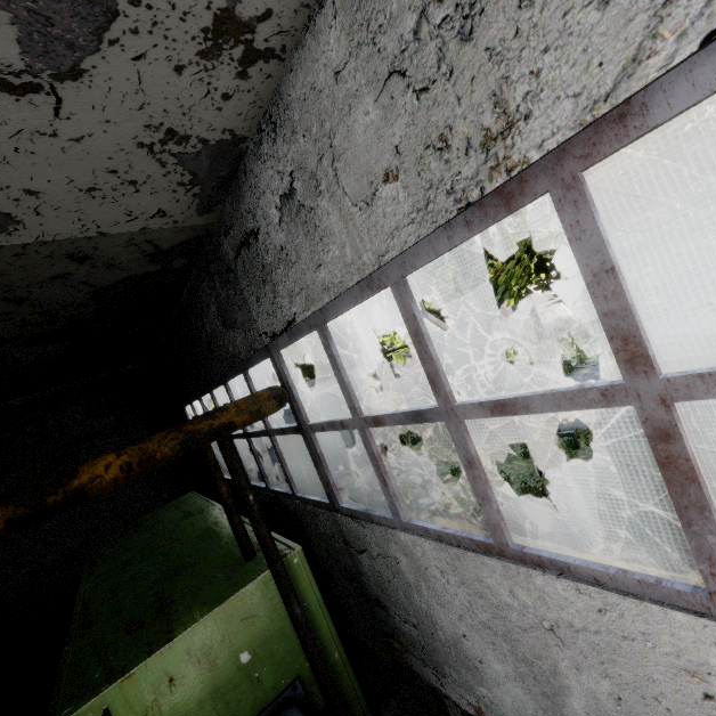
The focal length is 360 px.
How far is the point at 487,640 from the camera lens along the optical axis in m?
3.36

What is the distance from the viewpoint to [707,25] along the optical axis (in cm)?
127

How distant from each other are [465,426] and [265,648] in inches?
105

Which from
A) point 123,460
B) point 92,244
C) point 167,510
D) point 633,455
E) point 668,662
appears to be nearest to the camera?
point 123,460

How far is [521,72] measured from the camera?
1.72 m

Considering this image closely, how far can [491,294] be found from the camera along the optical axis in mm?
32961

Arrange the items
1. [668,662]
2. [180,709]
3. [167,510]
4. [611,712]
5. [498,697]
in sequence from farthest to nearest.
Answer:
[167,510] → [498,697] → [180,709] → [611,712] → [668,662]

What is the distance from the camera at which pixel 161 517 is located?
7.14 metres

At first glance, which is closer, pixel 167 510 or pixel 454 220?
pixel 454 220

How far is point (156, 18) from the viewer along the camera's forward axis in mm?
2213

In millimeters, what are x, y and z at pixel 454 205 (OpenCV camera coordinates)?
(586, -922, 2207)

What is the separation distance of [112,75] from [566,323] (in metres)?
26.2

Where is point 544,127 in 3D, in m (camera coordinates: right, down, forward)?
(0.89, -1.09, 1.73)

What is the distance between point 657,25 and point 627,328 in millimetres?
1190

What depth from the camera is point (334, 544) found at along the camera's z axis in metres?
5.43

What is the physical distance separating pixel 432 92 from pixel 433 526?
137 inches

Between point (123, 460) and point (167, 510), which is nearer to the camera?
point (123, 460)

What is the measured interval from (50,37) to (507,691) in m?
5.98

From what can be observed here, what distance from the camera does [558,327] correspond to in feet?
79.7

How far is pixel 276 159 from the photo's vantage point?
11.2 ft

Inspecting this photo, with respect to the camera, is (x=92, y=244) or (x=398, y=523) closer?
(x=398, y=523)

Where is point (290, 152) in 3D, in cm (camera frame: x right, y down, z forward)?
(-60, -183, 323)

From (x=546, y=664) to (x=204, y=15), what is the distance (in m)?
5.23
